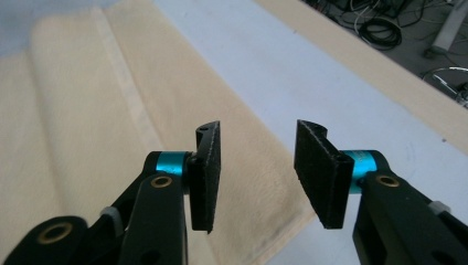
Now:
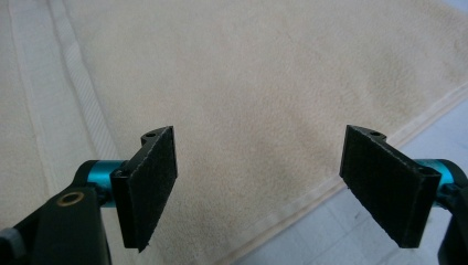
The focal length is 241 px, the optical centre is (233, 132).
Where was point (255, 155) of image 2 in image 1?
out of view
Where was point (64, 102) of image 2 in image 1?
out of view
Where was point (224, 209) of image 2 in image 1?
out of view
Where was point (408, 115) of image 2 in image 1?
[229, 243]
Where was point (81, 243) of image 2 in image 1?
on the gripper
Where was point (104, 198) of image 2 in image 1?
on the gripper
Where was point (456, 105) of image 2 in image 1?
[278, 224]
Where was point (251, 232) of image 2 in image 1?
out of view
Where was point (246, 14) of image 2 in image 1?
[101, 122]
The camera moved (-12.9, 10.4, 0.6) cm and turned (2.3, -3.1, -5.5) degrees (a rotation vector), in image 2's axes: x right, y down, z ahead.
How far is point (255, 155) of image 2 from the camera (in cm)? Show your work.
In image 1: out of view, so can't triangulate
Estimated depth ≈ 15.3 cm
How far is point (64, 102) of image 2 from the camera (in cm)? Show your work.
In image 1: out of view, so can't triangulate
Estimated depth ≈ 17.5 cm
